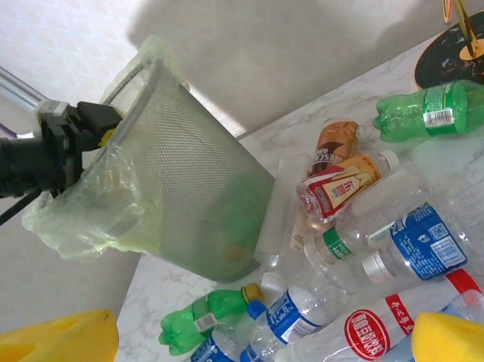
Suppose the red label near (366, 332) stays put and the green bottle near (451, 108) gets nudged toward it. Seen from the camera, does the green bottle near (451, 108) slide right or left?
left
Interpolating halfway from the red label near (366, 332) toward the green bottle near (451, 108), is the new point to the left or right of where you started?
right
